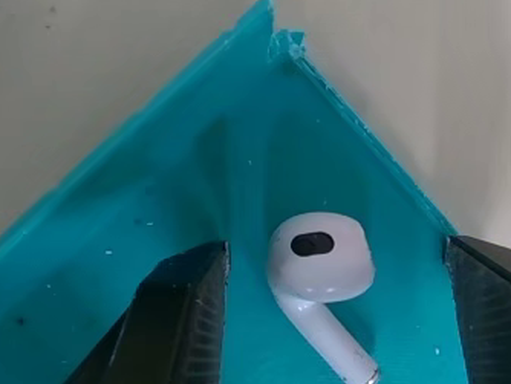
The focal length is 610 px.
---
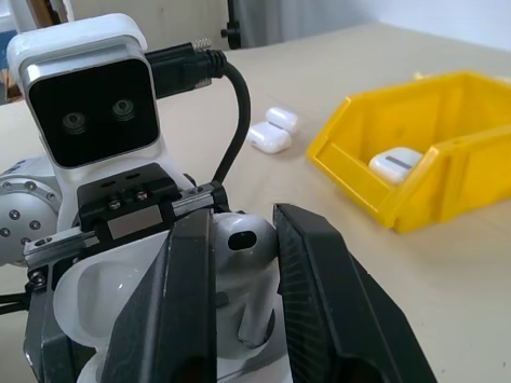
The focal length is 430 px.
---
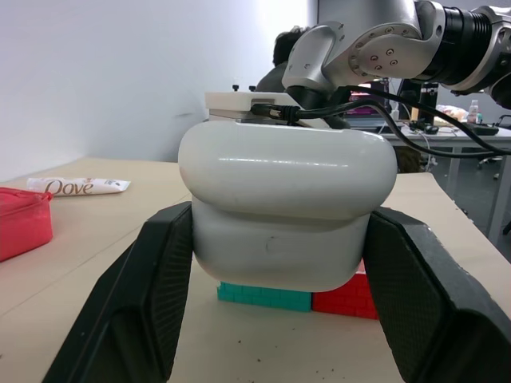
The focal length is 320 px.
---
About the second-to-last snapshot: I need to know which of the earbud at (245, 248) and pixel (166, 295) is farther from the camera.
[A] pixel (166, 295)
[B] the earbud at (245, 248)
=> B
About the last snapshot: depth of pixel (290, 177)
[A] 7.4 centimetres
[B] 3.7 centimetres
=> A
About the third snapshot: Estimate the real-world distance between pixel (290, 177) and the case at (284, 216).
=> 1.2 centimetres.
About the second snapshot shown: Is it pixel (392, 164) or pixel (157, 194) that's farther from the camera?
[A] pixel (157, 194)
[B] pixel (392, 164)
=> B
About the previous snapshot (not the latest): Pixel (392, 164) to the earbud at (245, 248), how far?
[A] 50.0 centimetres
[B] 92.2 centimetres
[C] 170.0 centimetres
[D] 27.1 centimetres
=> D
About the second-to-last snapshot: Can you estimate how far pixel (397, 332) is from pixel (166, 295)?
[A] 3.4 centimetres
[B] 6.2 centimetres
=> A
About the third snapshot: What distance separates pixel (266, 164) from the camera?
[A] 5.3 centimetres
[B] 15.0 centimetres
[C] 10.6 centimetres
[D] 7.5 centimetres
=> D
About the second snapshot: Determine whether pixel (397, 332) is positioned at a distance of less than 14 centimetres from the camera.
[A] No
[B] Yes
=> B
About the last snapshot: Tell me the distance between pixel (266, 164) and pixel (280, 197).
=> 0.9 centimetres.
